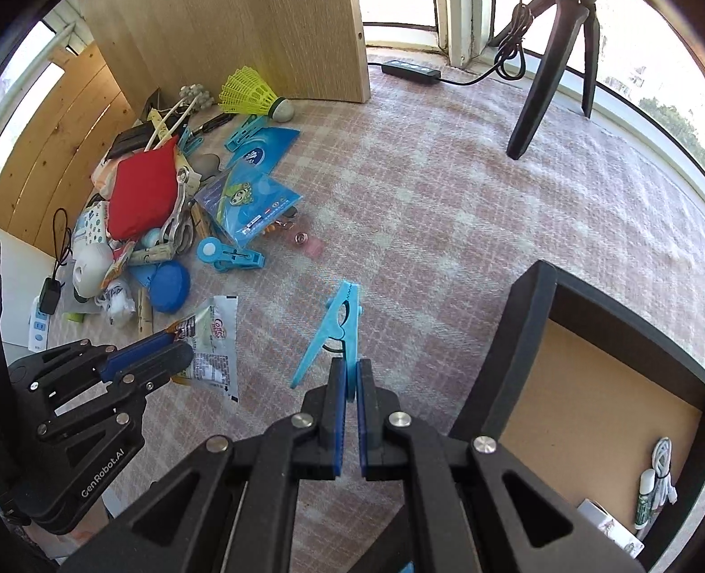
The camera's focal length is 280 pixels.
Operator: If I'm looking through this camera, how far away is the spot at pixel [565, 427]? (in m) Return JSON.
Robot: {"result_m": 0.123}
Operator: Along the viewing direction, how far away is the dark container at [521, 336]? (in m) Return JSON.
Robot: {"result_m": 0.109}
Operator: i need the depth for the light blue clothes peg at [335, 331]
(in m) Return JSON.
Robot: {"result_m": 0.118}
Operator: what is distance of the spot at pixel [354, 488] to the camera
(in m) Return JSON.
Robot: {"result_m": 0.146}
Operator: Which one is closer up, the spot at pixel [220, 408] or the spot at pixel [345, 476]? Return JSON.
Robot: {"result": "spot at pixel [345, 476]"}
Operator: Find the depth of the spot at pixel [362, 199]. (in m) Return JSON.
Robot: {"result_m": 0.198}
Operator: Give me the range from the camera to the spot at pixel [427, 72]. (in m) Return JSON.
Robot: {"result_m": 0.205}
